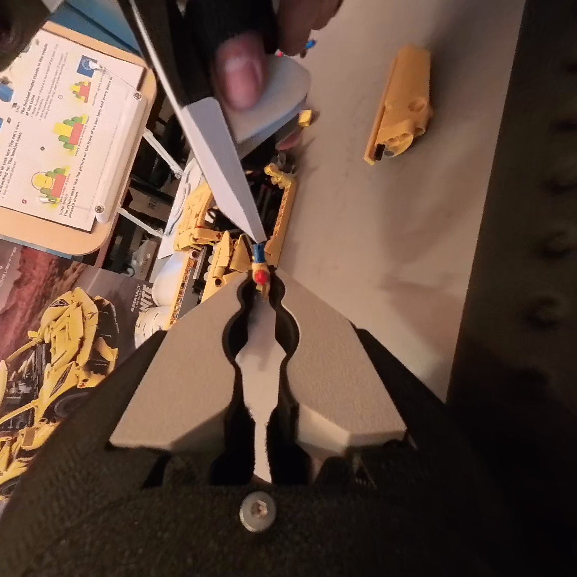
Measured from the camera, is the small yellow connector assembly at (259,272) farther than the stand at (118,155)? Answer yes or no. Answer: No.
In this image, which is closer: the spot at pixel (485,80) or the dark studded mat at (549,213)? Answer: dark studded mat at (549,213)
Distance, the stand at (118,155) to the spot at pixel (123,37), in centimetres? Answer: 410.0
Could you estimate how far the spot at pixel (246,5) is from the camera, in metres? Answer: 0.112
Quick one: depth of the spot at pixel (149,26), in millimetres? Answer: 107
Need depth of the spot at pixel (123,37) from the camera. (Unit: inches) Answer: 129.6
